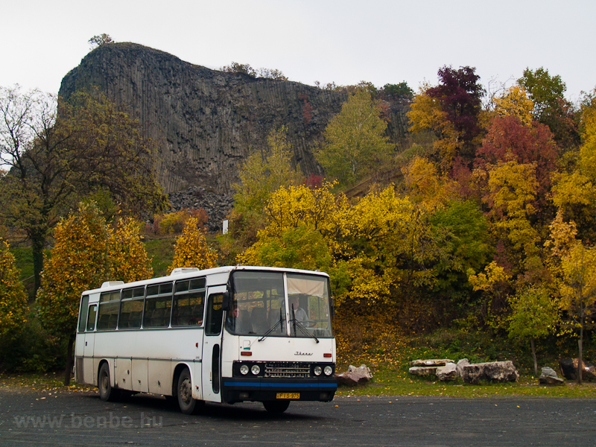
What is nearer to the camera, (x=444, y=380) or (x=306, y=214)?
(x=444, y=380)

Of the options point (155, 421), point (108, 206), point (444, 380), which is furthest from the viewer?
point (108, 206)

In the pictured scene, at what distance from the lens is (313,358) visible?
37.5 feet

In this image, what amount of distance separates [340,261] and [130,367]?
56.2 feet

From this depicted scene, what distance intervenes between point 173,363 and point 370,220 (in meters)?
21.6

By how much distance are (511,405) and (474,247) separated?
19205 millimetres

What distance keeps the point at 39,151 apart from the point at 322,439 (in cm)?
3437

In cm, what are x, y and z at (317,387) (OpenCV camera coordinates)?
(42, 351, 1131)

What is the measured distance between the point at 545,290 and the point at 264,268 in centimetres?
1919

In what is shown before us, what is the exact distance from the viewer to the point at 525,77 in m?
48.1

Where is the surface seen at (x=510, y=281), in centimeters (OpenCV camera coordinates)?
(1219, 331, 3038)

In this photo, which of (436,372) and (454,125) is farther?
(454,125)

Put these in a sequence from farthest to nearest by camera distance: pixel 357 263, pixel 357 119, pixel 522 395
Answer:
pixel 357 119 > pixel 357 263 > pixel 522 395

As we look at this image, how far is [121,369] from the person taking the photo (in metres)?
15.3

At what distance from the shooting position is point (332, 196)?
3306cm

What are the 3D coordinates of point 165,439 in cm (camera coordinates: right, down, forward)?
(-216, 352, 862)

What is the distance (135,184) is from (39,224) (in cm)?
699

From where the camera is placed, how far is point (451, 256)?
33.3 m

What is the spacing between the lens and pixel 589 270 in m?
23.4

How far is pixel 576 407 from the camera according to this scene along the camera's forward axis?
45.3 ft

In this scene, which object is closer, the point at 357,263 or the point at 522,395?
the point at 522,395

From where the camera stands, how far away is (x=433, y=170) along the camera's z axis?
142 feet

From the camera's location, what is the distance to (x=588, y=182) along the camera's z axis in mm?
30266
